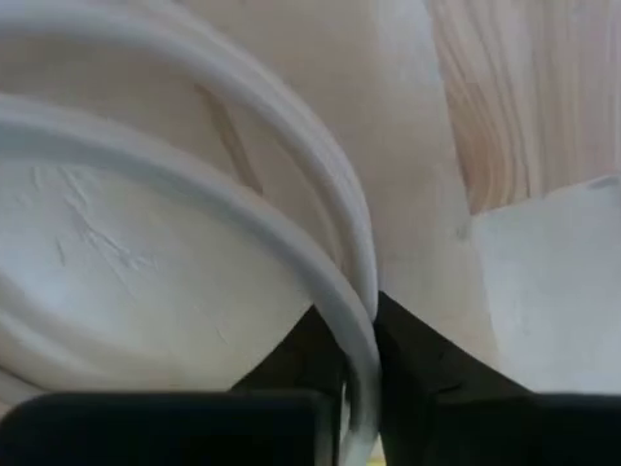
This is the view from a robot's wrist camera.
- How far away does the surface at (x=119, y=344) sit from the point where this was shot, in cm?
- 11.5 centimetres
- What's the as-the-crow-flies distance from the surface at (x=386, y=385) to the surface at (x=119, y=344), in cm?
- 7.6 centimetres
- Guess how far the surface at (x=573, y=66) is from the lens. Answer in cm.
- 8.4 centimetres
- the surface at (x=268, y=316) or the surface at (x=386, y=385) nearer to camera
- The surface at (x=386, y=385)
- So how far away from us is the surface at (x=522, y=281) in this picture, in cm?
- 10.9 centimetres
